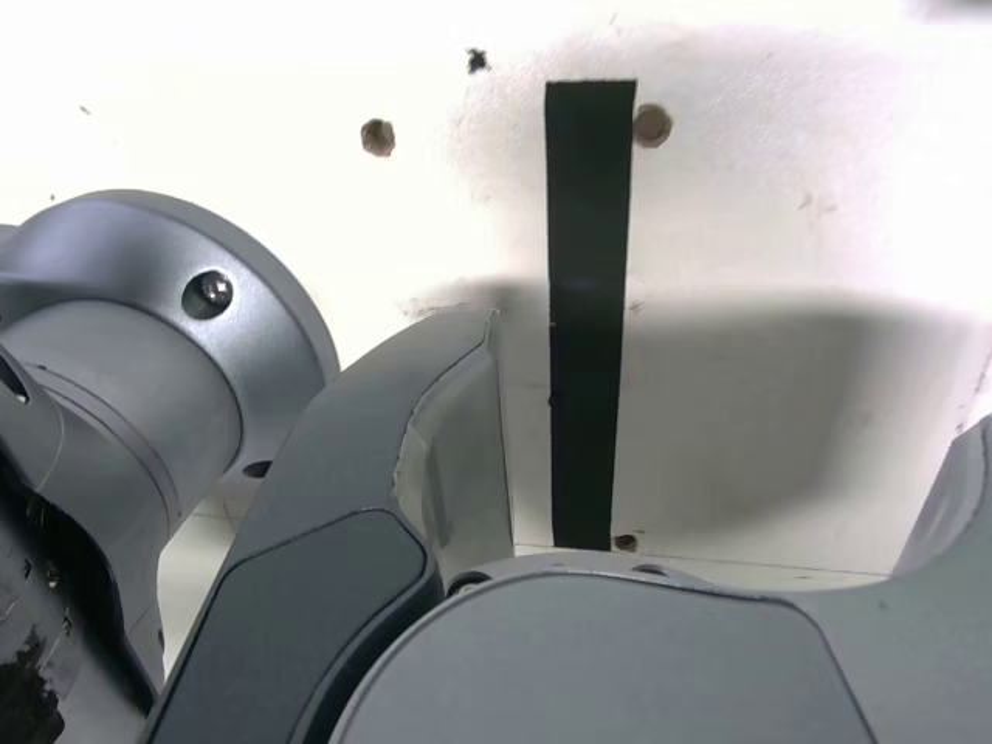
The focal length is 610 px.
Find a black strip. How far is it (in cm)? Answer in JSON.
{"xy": [586, 115], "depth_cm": 13.7}
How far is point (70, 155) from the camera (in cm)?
16.1
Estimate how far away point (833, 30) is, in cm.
12.1
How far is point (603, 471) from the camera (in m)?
0.19
